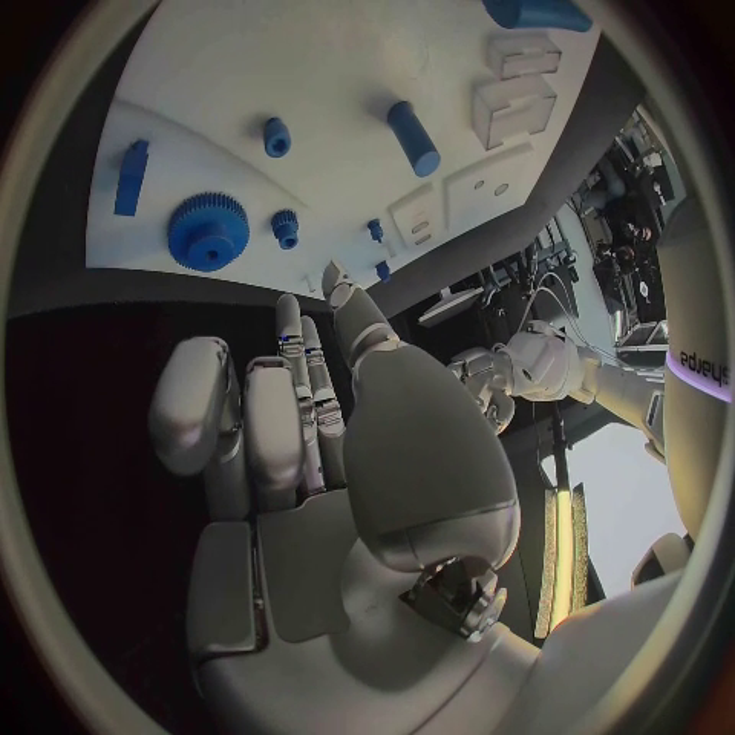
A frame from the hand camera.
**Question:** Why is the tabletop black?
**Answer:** It isn't; the tabletop is white.

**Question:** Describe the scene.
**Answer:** A grey robot hand reaches toward a white tabletop holding several blue parts, including gears and cylinders, along with some clear pieces. Another robotic arm and hand are visible on the right, with cluttered equipment in the background.

**Question:** Let me know whether the blue gear at column 209, row 230 is farther from the camera than 46 millimeters.
**Answer:** yes

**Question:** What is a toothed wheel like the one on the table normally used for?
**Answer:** Transmitting rotation between machine parts

**Question:** Pixel column 522, row 201 is it farther from camera than pixel column 284, row 149?
**Answer:** yes

